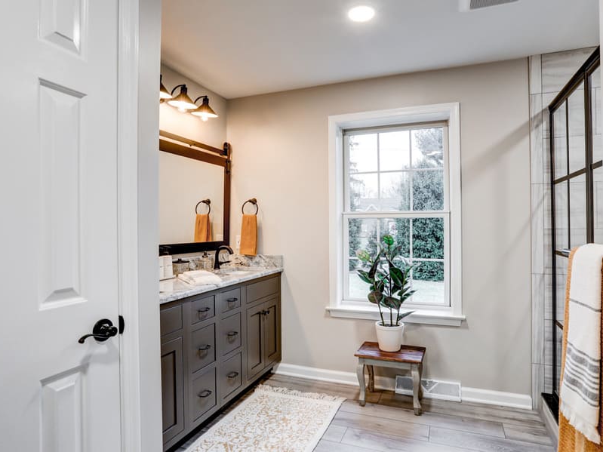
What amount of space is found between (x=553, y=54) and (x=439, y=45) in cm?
85

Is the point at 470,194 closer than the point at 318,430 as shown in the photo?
No

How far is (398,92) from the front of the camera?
119 inches

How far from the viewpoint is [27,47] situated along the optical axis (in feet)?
3.43

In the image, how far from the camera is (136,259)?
1.33 m

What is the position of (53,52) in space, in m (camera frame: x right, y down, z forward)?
(-0.72, -0.51, 1.11)

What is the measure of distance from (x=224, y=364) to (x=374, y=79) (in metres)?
2.49

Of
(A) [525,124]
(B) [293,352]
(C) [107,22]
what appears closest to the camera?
(C) [107,22]

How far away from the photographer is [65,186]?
1.13 meters

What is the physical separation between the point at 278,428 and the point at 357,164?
2.16 m

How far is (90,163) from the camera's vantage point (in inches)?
47.3

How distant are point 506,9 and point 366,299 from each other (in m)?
2.26

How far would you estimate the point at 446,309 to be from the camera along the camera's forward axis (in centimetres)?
301

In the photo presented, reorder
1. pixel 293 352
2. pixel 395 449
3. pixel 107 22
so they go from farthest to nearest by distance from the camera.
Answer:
pixel 293 352 > pixel 395 449 > pixel 107 22

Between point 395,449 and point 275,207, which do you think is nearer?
point 395,449

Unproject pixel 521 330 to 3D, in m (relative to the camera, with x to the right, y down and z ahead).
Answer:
(1.61, 0.77, 2.72)

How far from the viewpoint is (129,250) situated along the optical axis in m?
1.31

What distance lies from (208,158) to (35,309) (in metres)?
2.35

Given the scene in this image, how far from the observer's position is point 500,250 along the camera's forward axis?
2.77 m

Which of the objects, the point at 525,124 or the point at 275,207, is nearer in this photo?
the point at 525,124

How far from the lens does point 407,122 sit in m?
3.14

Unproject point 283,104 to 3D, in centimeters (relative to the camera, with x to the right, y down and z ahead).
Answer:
(-16, -109, 339)

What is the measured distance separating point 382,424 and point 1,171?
2.46m
